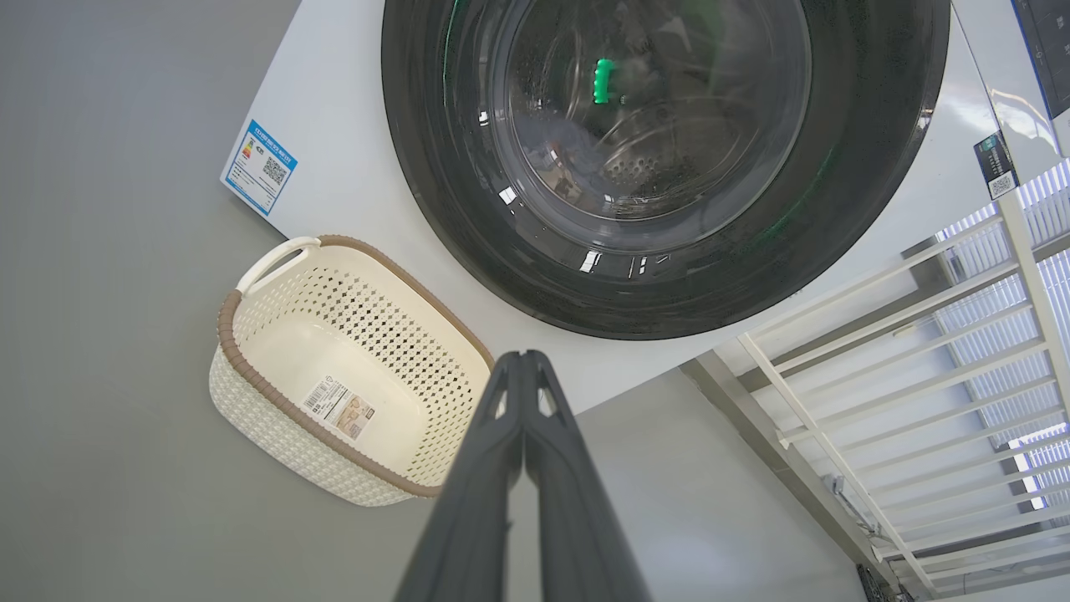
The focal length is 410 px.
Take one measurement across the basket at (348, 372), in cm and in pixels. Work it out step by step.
True span ≈ 23.4 cm
Opposite edges: (286, 465), (412, 277)
Span in pixels = √((412 - 286)² + (465 - 277)²) = 226 px
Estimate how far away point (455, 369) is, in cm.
54.1
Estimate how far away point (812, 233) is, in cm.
36.0
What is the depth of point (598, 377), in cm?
56.1
